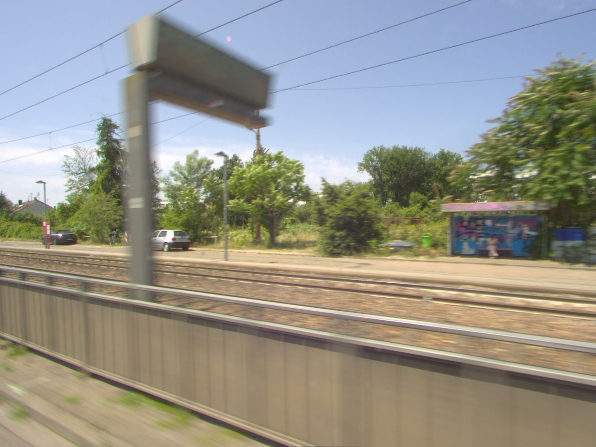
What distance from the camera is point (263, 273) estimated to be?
1242cm

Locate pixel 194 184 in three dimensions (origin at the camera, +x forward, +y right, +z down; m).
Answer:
(29.22, -8.08, -2.90)

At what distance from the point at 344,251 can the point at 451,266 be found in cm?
591

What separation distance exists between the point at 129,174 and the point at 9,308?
9.40 feet

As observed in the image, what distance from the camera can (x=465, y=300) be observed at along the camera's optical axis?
729cm

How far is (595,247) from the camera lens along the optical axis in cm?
1407

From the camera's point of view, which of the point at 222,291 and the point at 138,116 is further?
the point at 222,291

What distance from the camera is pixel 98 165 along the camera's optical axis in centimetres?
5393

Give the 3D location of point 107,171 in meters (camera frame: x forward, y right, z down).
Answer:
(53.62, -27.11, -7.02)

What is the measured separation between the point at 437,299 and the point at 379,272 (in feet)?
12.2

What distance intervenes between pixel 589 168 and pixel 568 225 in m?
3.16

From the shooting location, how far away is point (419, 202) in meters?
55.8

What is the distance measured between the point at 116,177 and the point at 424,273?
53.7 meters

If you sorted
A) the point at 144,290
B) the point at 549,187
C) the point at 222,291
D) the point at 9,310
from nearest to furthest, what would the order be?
the point at 144,290 < the point at 9,310 < the point at 222,291 < the point at 549,187

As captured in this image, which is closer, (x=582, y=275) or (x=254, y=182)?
(x=582, y=275)

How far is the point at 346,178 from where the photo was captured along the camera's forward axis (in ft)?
71.6

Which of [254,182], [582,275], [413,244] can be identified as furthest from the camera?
[254,182]

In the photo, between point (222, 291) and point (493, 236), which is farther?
point (493, 236)

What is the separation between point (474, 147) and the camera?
664 inches

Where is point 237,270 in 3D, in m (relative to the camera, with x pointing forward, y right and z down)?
(13.17, -2.14, 1.63)

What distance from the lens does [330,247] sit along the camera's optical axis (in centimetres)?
1939

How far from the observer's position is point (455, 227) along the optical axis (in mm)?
17569

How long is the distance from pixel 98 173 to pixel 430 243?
186 ft
